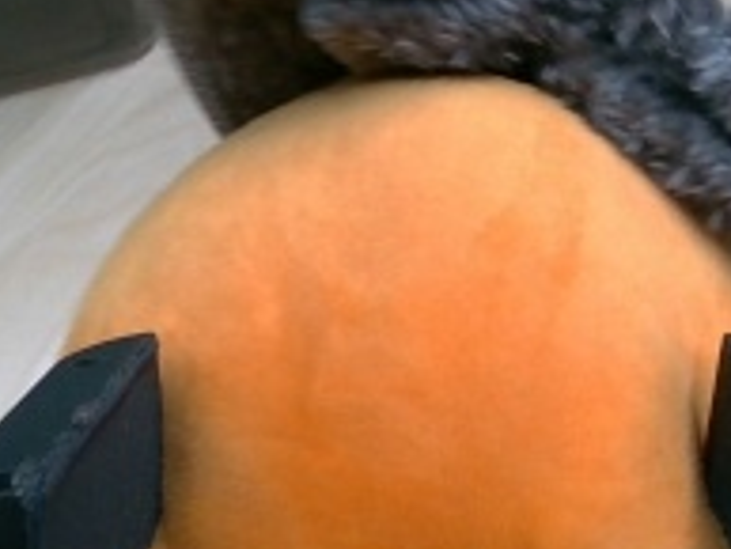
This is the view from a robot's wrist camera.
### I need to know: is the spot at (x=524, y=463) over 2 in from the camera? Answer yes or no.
Yes.

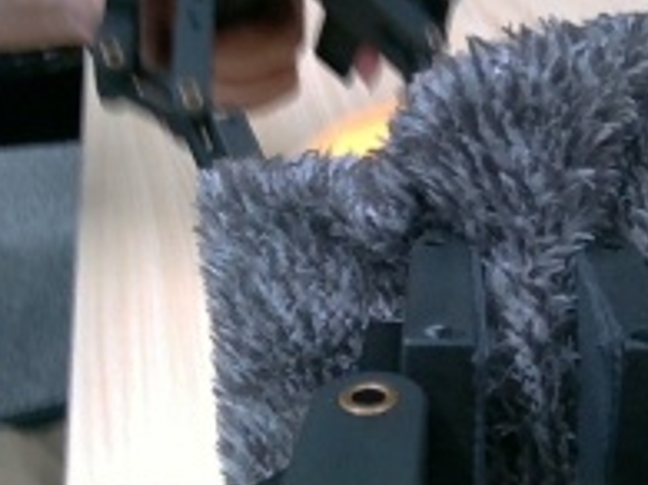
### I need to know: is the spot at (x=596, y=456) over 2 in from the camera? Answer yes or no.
Yes.

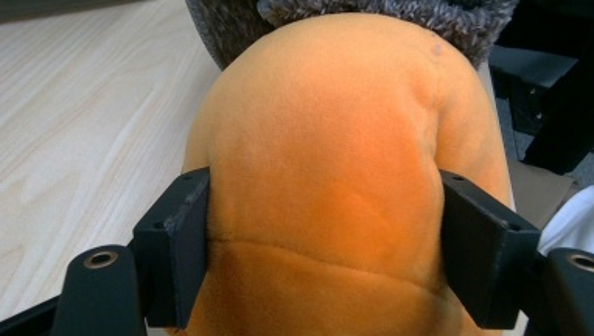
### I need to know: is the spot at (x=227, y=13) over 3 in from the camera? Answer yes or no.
Yes.

